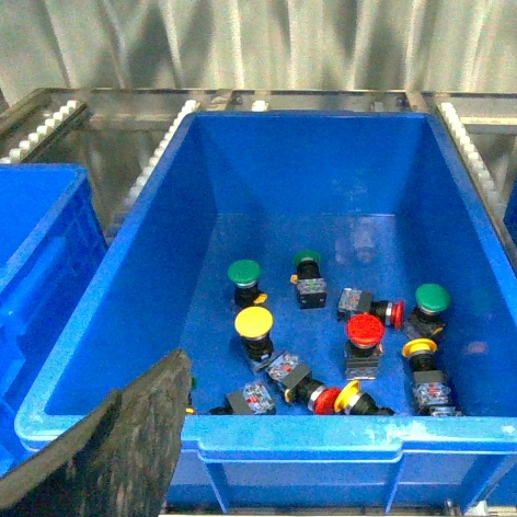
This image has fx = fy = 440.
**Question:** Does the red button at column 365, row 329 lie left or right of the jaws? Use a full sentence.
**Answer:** For alignment with the red button at column 365, row 329, the direction of travel is right.

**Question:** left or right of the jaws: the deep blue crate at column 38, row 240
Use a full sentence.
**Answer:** Relative to the end effector, the deep blue crate at column 38, row 240 falls on the left.

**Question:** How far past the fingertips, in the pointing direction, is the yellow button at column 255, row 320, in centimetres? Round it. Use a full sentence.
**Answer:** The approach-axis offset between the TCP and the yellow button at column 255, row 320 is 30 cm.

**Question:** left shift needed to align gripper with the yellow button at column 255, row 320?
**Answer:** yes

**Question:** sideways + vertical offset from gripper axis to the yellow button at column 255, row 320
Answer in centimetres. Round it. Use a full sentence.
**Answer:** To line the gripper up with the yellow button at column 255, row 320 in its own frame, it should move 8 cm left and 21 cm down.

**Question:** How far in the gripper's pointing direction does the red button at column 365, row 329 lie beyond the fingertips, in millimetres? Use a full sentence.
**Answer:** The fingertips would come level with the red button at column 365, row 329 after a forward move of 285 mm.

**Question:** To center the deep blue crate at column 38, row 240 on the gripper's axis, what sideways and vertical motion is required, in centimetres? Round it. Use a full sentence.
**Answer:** To line the gripper up with the deep blue crate at column 38, row 240 in its own frame, it should move 27 cm left and 11 cm down.

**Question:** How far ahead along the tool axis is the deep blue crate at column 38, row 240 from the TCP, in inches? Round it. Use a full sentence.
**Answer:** The gripper's remaining advance to be level with the deep blue crate at column 38, row 240 is 11 in.

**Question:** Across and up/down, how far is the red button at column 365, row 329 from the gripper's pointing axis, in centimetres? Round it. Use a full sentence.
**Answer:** The sideways and vertical offset from the gripper's axis to the red button at column 365, row 329 is 3 cm right and 21 cm down.

